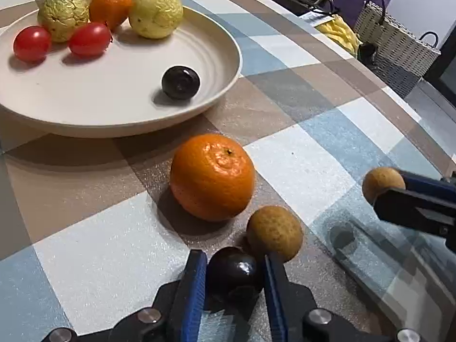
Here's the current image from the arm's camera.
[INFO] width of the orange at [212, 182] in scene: 4.5 centimetres
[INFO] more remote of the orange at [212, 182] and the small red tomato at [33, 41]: the small red tomato
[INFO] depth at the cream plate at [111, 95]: 20.4 centimetres
